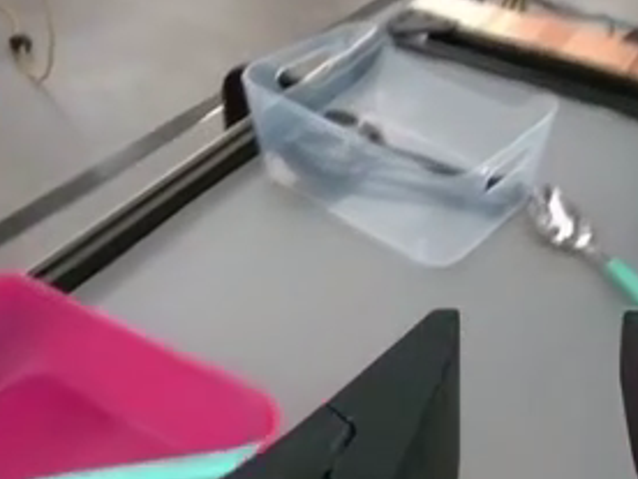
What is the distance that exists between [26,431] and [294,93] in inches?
12.12

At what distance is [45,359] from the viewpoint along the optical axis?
1.444ft

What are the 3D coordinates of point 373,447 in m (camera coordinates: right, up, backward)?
(0.005, -0.018, -0.066)

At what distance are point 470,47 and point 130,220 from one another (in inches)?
15.25

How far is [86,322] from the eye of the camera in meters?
0.395

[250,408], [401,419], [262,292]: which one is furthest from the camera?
[262,292]

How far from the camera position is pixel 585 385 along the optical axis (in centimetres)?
41.9

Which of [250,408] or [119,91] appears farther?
[119,91]

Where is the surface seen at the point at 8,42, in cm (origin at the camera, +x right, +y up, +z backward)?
(-101.3, 66.1, -272.7)

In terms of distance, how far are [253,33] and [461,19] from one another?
213.1 centimetres

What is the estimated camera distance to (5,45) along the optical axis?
2.727m

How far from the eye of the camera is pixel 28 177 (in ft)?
7.076

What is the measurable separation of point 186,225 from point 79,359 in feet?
0.490

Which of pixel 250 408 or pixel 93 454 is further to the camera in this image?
pixel 93 454

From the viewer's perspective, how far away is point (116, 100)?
2460 millimetres

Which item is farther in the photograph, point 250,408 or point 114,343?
point 114,343

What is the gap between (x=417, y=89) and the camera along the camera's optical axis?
2.149 feet

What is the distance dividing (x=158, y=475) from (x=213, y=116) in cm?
207.5

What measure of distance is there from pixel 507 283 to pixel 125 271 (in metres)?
0.246

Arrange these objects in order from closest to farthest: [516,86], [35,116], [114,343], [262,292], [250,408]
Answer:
[250,408] < [114,343] < [262,292] < [516,86] < [35,116]

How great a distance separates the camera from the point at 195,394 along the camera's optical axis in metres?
0.372

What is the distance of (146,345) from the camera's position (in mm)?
374

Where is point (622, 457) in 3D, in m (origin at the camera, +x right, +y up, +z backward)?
(0.162, -0.118, -0.382)
